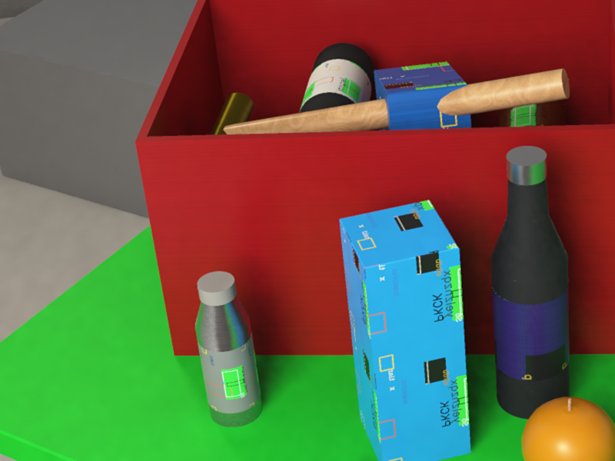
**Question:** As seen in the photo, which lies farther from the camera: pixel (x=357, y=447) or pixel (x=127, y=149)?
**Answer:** Pixel (x=127, y=149) is further.

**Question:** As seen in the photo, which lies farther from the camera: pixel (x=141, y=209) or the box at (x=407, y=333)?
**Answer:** Pixel (x=141, y=209) is further.

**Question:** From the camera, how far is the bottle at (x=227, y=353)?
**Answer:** The depth is 1.25 m.

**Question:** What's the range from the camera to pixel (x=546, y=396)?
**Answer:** 1.25 m.

